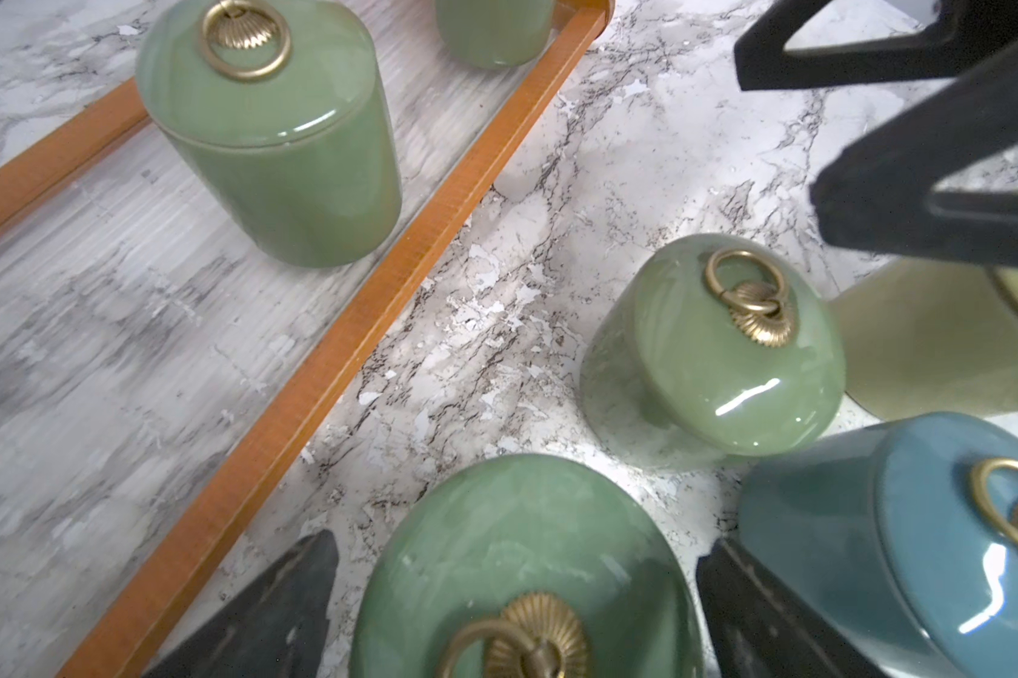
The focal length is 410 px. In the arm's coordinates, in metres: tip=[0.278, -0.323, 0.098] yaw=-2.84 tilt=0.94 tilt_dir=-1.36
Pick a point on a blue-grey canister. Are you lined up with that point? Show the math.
Blue-grey canister: pixel (918, 525)
Spot straight below the gripper: (514, 551)
Offset right in the picture ≈ 0.117 m
Offset up in the picture ≈ 0.005 m
Picture right, in the arm's axes = (cos(yaw), sin(yaw)) = (cos(-2.84), sin(-2.84)) = (-0.955, -0.297)
Picture up, in the arm's axes = (-sin(yaw), cos(yaw)) = (0.297, -0.955)
Move = offset right × picture right + offset up × picture up = 0.117 × (-0.955, -0.297) + 0.005 × (0.297, -0.955) = (-0.110, -0.040) m
New position = tip + move = (0.278, -0.323) + (-0.110, -0.040) = (0.168, -0.363) m
Length of the move = √((-0.110)² + (-0.040)²) = 0.117 m
Lined up (within 0.02 m)? 0.117 ≥ 0.02, so no
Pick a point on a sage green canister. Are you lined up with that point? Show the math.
Sage green canister: pixel (260, 86)
Spot straight below the gripper: (514, 551)
Offset right in the picture ≈ -0.079 m
Offset up in the picture ≈ 0.117 m
Picture right, in the arm's axes = (cos(yaw), sin(yaw)) = (cos(-2.84), sin(-2.84)) = (-0.955, -0.297)
Picture up, in the arm's axes = (-sin(yaw), cos(yaw)) = (0.297, -0.955)
Move = offset right × picture right + offset up × picture up = -0.079 × (-0.955, -0.297) + 0.117 × (0.297, -0.955) = (0.110, -0.088) m
New position = tip + move = (0.278, -0.323) + (0.110, -0.088) = (0.388, -0.411) m
Length of the move = √(0.110² + (-0.088)²) = 0.141 m
Lined up (within 0.02 m)? 0.141 ≥ 0.02, so no
